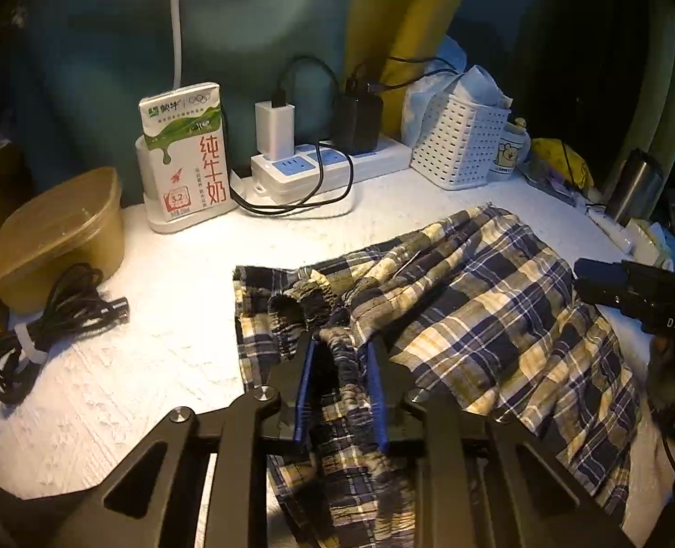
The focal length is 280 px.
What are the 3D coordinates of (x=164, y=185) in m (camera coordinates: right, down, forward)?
(-0.139, -0.071, 0.184)

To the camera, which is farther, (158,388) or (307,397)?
(158,388)

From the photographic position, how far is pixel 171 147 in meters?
0.168

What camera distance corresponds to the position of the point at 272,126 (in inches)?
9.30

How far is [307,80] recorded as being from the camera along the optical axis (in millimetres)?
224

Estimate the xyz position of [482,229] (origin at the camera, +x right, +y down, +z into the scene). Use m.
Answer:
(0.093, -0.029, 0.160)

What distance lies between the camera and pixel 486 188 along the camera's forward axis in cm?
32.3

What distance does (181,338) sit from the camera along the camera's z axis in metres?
0.150

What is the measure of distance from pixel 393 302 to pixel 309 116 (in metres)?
0.234

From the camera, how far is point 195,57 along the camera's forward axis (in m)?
0.162

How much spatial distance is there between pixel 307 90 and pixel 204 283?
20.7cm

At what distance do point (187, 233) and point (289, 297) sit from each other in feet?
0.460

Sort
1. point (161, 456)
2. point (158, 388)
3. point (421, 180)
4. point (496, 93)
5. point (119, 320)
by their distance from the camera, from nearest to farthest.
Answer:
point (161, 456) → point (158, 388) → point (119, 320) → point (496, 93) → point (421, 180)

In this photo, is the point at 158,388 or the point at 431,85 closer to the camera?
the point at 158,388

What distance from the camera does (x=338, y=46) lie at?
0.662ft

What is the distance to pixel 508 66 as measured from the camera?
1.105ft

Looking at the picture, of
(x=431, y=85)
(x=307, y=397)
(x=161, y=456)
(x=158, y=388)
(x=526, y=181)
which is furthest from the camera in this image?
(x=526, y=181)

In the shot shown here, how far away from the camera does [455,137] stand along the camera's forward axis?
0.262 m

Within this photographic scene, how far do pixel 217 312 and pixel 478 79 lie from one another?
1.027 ft

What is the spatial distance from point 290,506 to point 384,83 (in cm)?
37.5

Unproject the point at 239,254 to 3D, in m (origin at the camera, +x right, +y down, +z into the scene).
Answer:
(-0.075, -0.014, 0.203)

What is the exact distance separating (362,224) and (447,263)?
0.118m
